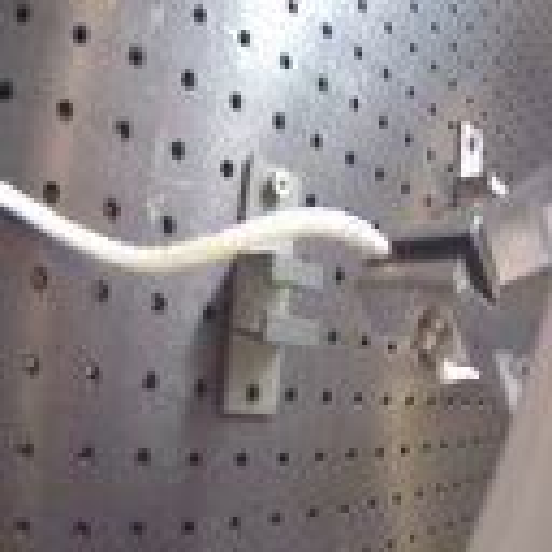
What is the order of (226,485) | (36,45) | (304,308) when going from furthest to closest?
(304,308)
(226,485)
(36,45)

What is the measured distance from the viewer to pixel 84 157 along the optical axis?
161 mm

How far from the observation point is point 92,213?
0.164m

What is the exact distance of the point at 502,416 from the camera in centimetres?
36.8

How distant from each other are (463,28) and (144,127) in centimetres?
27.1

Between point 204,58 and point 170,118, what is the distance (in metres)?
0.028

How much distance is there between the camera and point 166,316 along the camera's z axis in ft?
0.605

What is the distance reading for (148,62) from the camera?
6.91 inches

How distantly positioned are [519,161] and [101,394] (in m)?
0.387

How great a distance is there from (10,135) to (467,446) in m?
0.342

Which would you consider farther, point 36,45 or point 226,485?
point 226,485

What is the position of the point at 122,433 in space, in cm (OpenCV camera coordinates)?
(-6.4, 4.7, 17.3)

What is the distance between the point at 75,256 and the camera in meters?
0.161

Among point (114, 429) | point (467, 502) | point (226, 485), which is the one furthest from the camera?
point (467, 502)

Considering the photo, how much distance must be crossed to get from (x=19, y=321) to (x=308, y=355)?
0.138 meters

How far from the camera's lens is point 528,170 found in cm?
39.6

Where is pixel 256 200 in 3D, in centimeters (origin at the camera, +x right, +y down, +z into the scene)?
(-1.1, -2.7, 20.5)

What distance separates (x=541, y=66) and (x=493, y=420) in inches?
11.74

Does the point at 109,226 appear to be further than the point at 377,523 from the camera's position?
No

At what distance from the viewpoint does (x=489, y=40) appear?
34.9 cm

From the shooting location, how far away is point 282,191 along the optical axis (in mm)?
208

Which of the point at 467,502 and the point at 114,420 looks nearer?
the point at 114,420

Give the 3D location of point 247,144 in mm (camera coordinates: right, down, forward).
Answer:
(-15, -47, 206)
